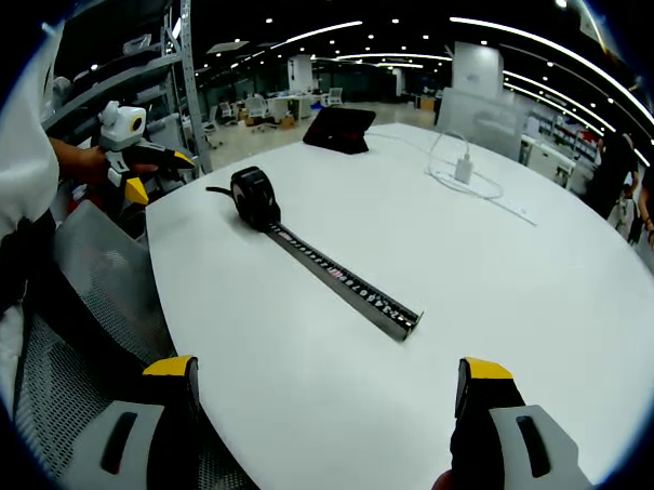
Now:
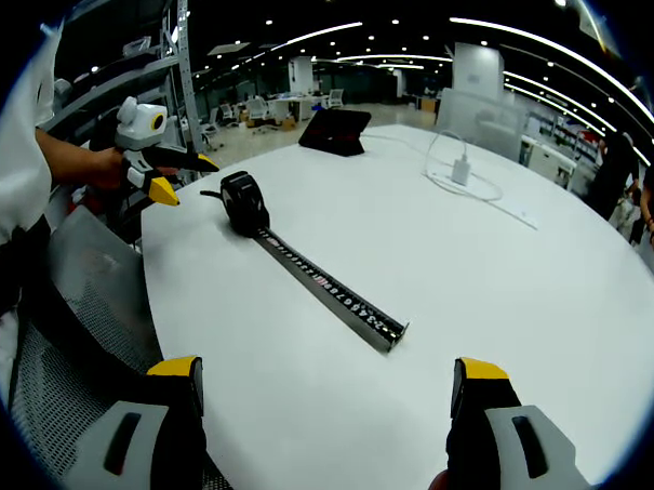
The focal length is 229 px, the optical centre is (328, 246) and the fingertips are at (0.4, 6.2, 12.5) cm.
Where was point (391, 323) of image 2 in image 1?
[406, 312]
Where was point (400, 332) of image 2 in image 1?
[415, 321]
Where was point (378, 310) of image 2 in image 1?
[393, 301]
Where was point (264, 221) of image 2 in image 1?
[275, 215]
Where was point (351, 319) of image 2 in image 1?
[368, 309]
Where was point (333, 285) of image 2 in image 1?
[348, 277]
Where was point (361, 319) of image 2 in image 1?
[377, 309]
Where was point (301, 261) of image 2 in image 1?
[314, 254]
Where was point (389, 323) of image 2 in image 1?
[404, 313]
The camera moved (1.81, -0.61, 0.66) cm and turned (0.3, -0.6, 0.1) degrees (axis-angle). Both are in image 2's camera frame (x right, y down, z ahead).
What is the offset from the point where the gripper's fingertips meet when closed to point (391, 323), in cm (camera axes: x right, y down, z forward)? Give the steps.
In image 1: (406, 312)
Lens distortion: too large to triangulate
Depth ≈ 19.4 cm
Right of the camera ≈ 5.6 cm
Down from the camera ≈ 6.9 cm
Offset = (right, down, depth) − fingertips = (5.6, 6.9, 19.4) − (0.4, 6.2, 12.5) = (5.2, 0.7, 6.9) cm
Is that point where the fingertips would close? no
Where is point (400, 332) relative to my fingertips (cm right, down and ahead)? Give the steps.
In image 1: (415, 321)
Lens distortion: too large to triangulate
Depth ≈ 18.7 cm
Right of the camera ≈ 6.4 cm
Down from the camera ≈ 7.6 cm
Offset = (right, down, depth) − fingertips = (6.4, 7.6, 18.7) − (0.4, 6.2, 12.5) = (6.0, 1.4, 6.2) cm
Is that point where the fingertips would close? no
